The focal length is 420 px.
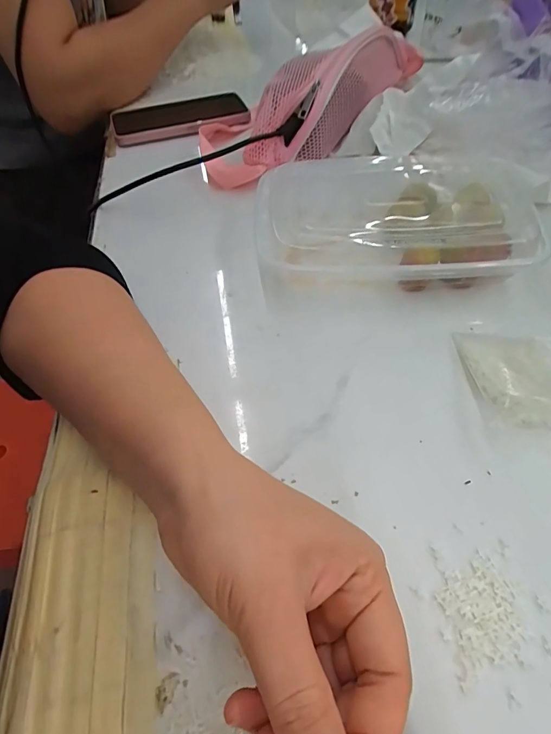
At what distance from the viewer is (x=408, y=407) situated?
0.27 meters

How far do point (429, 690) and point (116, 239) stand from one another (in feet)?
1.38

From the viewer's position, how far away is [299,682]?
12.3 cm

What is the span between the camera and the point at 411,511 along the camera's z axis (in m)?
0.23

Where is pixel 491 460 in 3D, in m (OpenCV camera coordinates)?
(0.126, 0.055, 0.243)

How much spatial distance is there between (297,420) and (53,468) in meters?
0.15

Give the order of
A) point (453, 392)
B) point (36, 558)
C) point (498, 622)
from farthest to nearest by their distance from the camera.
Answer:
point (453, 392) > point (36, 558) > point (498, 622)

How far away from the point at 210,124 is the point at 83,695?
1.675 feet

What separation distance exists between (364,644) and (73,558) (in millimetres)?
147

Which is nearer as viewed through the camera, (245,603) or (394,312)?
(245,603)

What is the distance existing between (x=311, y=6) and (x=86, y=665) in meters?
0.90

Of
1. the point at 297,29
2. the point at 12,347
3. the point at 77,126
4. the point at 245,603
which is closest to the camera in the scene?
the point at 245,603

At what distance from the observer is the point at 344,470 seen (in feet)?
0.79

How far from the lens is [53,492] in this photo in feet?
0.77

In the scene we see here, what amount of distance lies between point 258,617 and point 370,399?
0.533 ft

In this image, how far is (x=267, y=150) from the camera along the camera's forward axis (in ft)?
1.35

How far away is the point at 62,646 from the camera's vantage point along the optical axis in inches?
7.38

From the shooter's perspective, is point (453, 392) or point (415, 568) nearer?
point (415, 568)

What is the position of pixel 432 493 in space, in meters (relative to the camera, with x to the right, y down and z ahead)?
(0.088, 0.071, 0.233)

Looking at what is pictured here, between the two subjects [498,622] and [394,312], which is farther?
[394,312]

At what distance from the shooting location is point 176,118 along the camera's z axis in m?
0.49

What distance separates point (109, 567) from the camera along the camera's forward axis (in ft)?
0.68

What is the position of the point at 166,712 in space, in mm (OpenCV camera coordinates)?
(-47, 148, 178)
